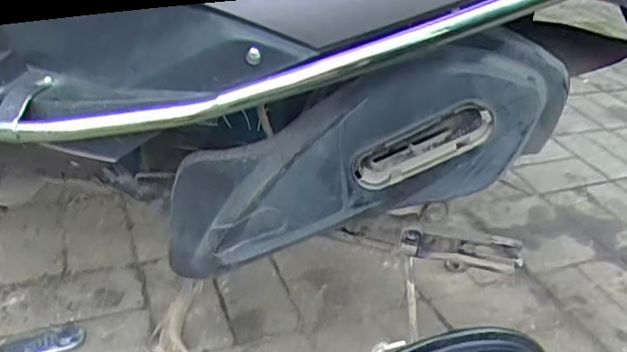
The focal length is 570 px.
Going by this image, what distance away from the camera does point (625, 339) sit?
2.929 feet

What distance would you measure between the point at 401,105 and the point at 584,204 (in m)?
0.957

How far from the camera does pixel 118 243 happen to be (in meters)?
0.935

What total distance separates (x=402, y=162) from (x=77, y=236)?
62.7 cm

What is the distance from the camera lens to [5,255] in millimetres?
879

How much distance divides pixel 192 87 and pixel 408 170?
0.201 metres

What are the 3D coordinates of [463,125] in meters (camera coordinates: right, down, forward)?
(0.130, -0.043, 0.493)

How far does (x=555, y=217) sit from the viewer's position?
3.903 ft

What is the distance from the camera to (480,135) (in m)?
0.489

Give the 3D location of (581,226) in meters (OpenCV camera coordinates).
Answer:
(0.548, 0.104, 1.169)

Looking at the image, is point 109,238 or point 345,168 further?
point 109,238

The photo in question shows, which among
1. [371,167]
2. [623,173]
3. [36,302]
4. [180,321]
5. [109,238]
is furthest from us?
[623,173]

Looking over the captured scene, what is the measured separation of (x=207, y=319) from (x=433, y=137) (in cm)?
45.9

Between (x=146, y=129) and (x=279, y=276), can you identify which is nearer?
(x=146, y=129)

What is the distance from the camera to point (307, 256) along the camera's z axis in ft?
3.049

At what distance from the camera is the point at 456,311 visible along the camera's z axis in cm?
89.2

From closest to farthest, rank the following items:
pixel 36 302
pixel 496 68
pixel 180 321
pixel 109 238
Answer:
pixel 496 68, pixel 180 321, pixel 36 302, pixel 109 238

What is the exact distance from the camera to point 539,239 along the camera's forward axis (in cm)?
108.3

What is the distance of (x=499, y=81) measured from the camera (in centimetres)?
46.6

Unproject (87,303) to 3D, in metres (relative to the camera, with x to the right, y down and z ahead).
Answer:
(-0.322, 0.182, 0.814)

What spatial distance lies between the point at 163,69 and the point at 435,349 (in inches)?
12.90

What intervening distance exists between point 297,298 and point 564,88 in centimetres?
52.7
